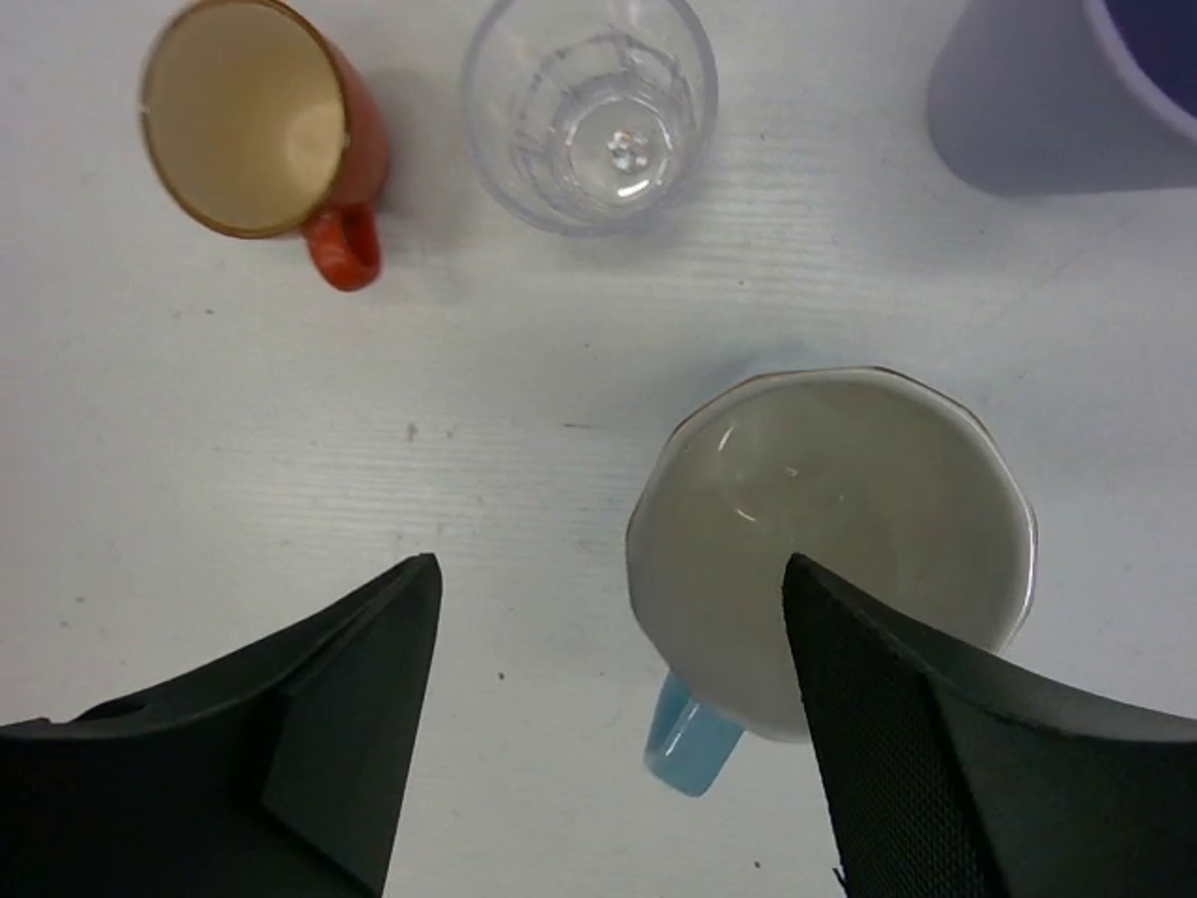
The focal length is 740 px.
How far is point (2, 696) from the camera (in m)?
0.324
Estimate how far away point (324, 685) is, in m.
0.089
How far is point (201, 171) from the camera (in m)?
0.220
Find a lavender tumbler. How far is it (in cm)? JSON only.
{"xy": [1057, 94], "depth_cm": 14.5}
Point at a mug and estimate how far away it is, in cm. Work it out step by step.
Position in the image: (857, 468)
Opposite edges: (642, 626), (998, 454)
Span in pixels = √((998 - 642)² + (626 - 454)²) = 395 px
Physical span ≈ 8.0 cm
Distance from the camera = focal length × physical span / span in pixels = 740 × 8.0 / 395 = 15.0 cm
